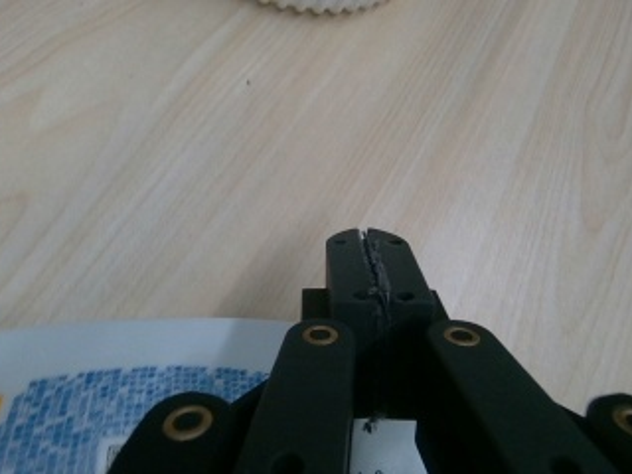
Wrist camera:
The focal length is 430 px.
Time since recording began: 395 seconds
1. Work out how far pixel (176, 224) is from the camera's viewpoint. (Unit: millimeters) Return JSON.
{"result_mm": 132}
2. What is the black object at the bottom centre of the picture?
a robot gripper
3. What's farther from the viewpoint: pixel (328, 230) or pixel (309, 48)? Return JSON.
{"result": "pixel (309, 48)"}
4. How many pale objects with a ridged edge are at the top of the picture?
one
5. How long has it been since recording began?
It has been 395 seconds since recording began.
6. Say the depth of pixel (220, 289). (Unit: millimeters) Return JSON.
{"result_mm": 128}
7. The packet at pixel (56, 386) — depth? (Unit: millimeters) Return JSON.
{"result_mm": 110}
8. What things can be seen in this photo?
black gripper, blue and white package, ridged pale object, wooden surface
